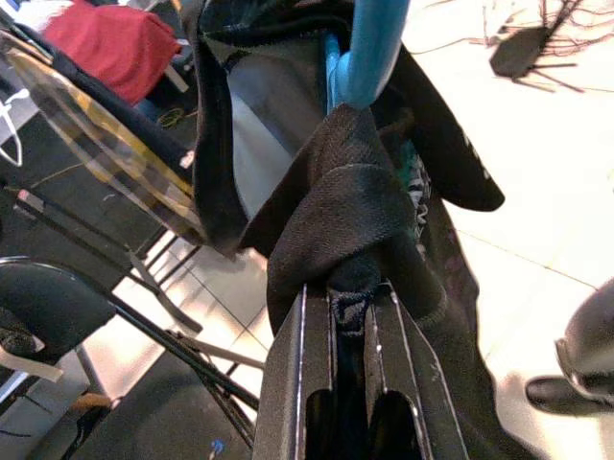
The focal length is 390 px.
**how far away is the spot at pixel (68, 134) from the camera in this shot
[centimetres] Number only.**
90.1

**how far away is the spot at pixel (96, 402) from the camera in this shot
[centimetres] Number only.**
109.2

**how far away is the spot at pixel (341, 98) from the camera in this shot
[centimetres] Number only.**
10.6

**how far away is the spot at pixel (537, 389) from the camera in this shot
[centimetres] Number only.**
74.4

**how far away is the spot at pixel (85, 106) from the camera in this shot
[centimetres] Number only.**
71.6

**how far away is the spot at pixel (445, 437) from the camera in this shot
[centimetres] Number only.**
6.1

